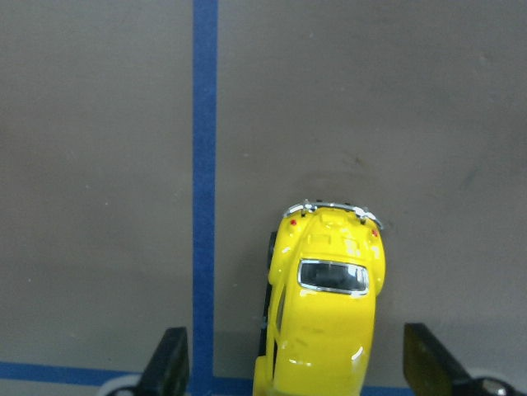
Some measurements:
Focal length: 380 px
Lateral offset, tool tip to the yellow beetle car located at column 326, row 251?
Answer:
Right: 1 cm.
